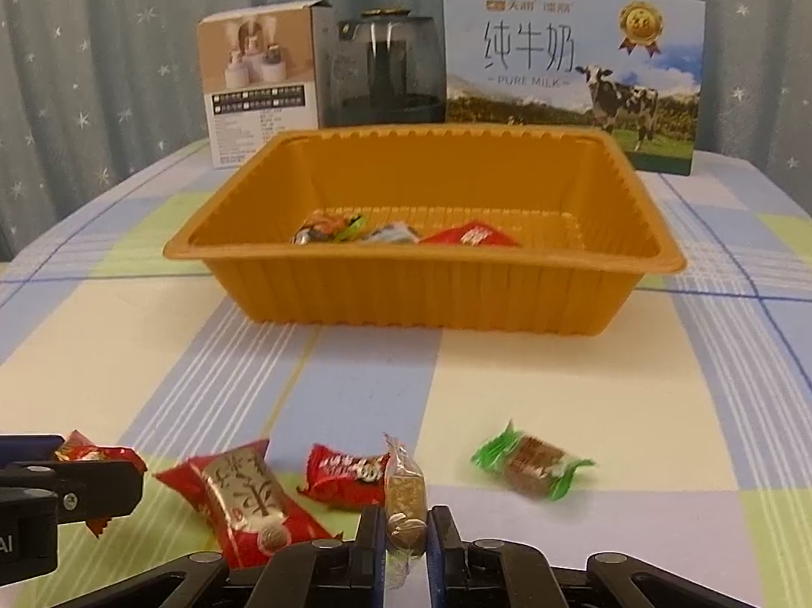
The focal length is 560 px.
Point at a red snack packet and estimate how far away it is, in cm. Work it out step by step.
Location: (341, 481)
Endpoints: (339, 507), (347, 454)
Apparent size = √((347 − 339)² + (507 − 454)²) = 54 px
Real size ≈ 2.1 cm
Depth = focal length × real size ÷ apparent size = 560 × 2.1 ÷ 54 = 21.8 cm
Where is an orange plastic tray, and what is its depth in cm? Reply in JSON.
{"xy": [589, 229], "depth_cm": 37.3}
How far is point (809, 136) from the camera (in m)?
0.605
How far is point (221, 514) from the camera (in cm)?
18.2
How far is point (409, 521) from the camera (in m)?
0.133
